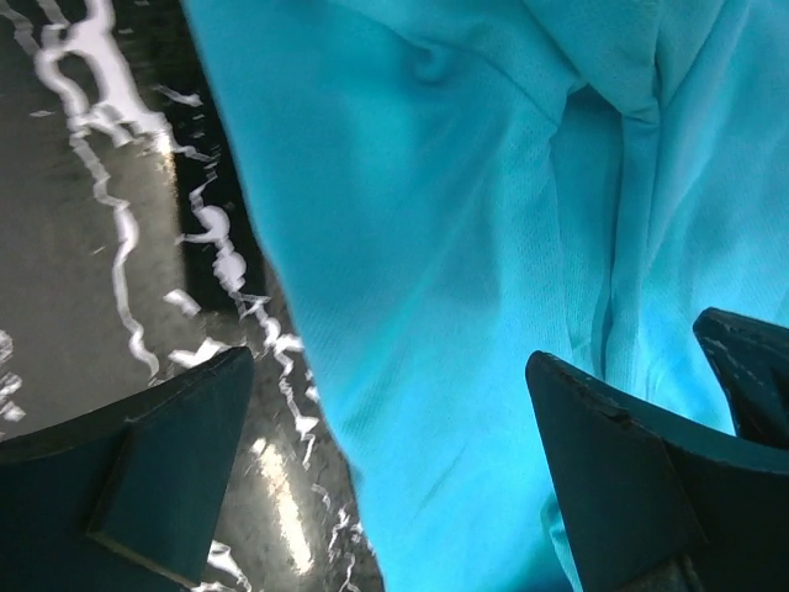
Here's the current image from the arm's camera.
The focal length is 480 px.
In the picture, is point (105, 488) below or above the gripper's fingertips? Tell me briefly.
In the picture, point (105, 488) is below the gripper's fingertips.
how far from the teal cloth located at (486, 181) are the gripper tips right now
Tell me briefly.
6.4 cm away.
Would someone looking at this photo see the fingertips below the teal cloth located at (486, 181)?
Yes.
